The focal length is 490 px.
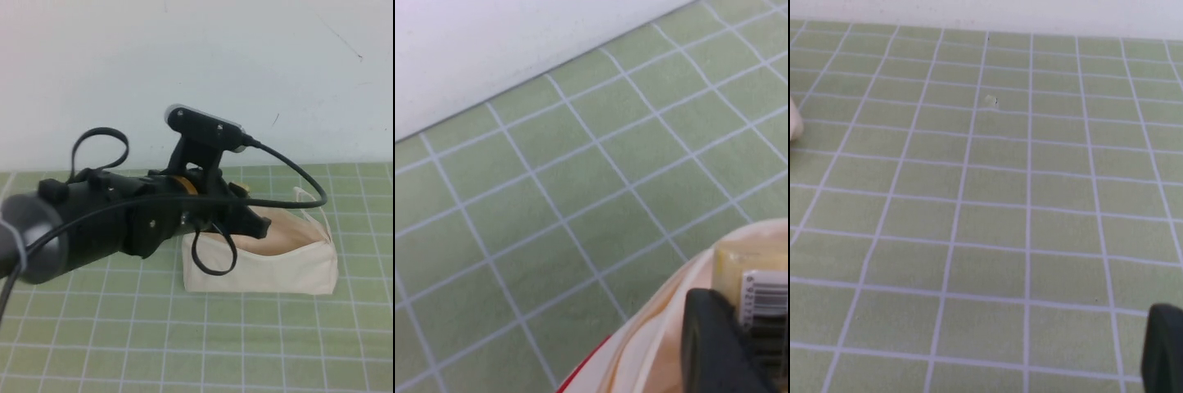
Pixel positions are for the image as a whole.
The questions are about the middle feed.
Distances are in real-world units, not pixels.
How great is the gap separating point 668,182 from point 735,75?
0.129 m

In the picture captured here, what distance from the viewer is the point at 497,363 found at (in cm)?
32.0

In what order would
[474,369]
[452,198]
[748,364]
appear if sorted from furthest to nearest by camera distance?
1. [452,198]
2. [474,369]
3. [748,364]

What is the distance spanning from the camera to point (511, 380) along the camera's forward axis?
0.315 metres

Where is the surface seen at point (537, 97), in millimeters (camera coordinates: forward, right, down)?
(433, -47, -87)

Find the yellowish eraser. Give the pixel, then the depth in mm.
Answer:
(770,275), 107 mm

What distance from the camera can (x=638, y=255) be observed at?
0.361m

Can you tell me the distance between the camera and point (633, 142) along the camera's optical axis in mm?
406

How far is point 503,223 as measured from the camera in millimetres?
374

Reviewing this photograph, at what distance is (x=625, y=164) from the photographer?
0.394m

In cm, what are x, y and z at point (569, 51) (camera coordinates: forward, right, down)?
(46.5, -2.0, -13.5)

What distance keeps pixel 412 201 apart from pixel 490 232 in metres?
0.069

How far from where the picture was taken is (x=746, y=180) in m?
0.387

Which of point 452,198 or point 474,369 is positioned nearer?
point 474,369

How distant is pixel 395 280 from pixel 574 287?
12.7 cm

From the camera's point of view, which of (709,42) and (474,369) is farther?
(709,42)

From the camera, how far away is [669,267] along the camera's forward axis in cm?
35.7

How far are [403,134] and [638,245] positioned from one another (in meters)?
0.220
